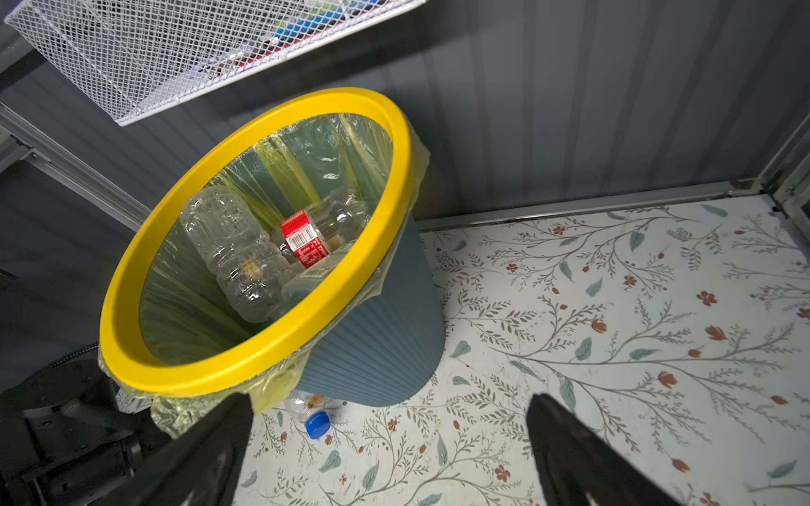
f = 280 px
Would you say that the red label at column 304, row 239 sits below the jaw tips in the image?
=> No.
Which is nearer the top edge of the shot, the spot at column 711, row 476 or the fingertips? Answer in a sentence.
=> The fingertips are nearer the top of the shot than the spot at column 711, row 476.
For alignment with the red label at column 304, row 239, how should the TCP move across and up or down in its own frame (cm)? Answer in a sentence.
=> The alignment correction needed for the red label at column 304, row 239 in the tool frame is 9.1 centimetres to the left and 4.7 centimetres down.
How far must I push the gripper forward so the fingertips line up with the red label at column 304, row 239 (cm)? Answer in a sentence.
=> The forward distance from the fingertips along the gripper's pointing direction to the red label at column 304, row 239 is 22.3 centimetres.
